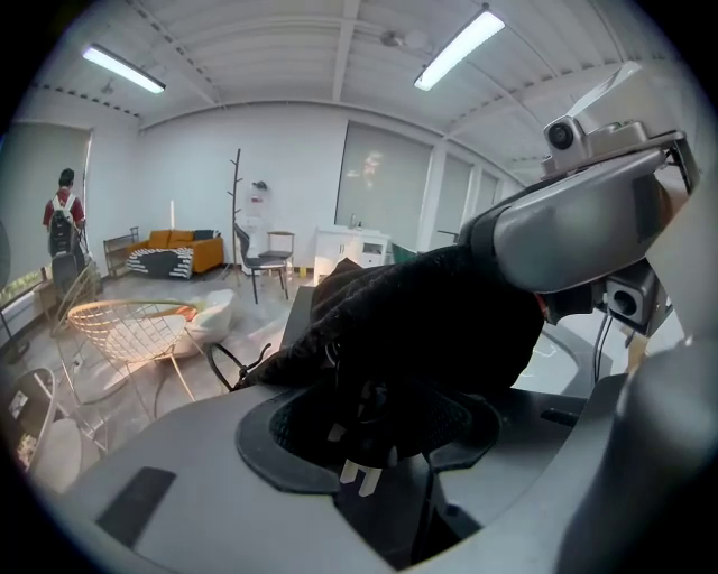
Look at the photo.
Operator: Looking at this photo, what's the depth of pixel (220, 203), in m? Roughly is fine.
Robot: 2.0 m
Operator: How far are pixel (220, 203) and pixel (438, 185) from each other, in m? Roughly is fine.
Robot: 3.8 m
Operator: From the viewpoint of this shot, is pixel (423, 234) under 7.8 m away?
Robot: yes
